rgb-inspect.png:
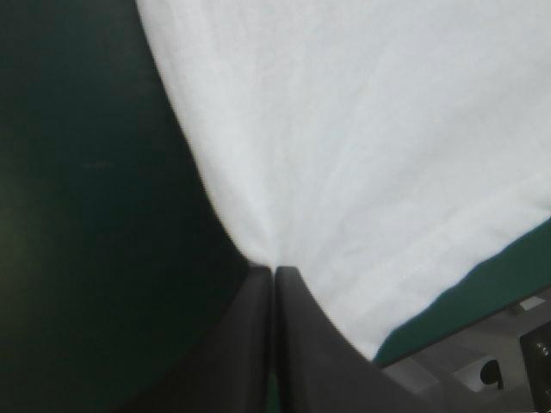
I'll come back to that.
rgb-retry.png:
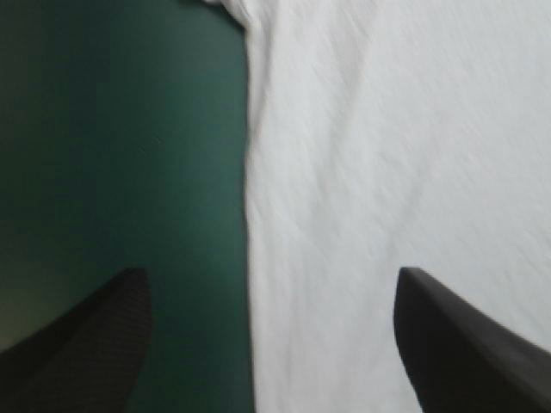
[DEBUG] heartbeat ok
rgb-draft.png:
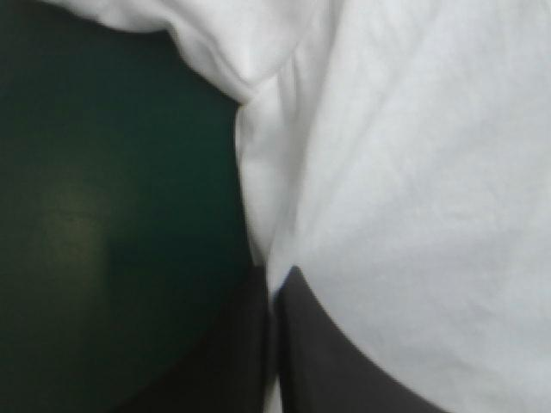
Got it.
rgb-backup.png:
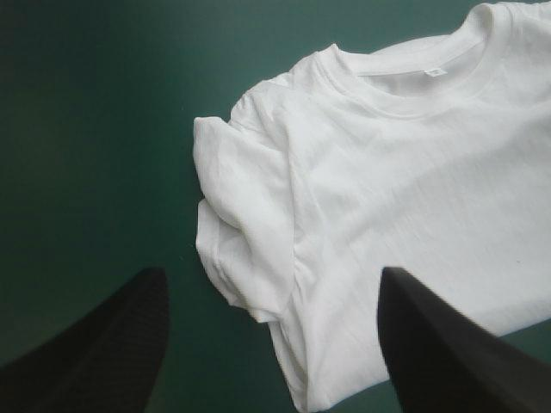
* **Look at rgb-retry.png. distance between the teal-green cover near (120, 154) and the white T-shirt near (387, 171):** 19 cm
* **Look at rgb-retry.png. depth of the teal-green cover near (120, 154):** 29 cm
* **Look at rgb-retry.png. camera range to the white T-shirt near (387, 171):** 32 cm
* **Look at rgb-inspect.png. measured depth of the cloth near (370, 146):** 17 cm
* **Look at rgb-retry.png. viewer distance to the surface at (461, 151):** 33 cm
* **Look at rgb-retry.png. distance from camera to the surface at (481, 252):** 31 cm
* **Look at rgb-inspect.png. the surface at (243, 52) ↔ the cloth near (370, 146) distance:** 6 cm
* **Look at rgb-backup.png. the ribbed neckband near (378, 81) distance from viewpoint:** 41 cm
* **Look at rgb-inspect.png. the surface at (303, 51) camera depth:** 16 cm
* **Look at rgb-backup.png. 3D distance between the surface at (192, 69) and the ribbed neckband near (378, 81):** 18 cm
